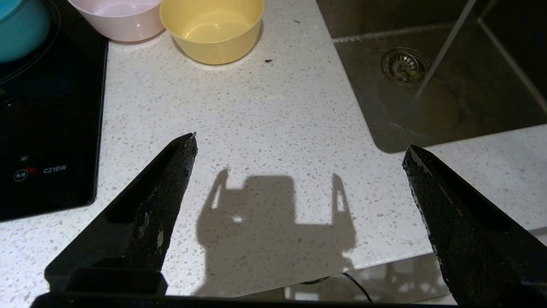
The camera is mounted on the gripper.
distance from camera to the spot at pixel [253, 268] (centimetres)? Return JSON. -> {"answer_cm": 24.4}
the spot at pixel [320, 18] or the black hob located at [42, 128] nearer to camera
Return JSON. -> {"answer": "black hob located at [42, 128]"}
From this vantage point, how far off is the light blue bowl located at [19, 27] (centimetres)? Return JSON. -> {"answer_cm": 30.6}
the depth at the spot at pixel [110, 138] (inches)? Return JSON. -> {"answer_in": 11.7}
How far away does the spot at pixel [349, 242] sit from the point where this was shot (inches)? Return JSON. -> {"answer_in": 10.0}
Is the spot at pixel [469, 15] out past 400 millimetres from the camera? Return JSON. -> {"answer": true}
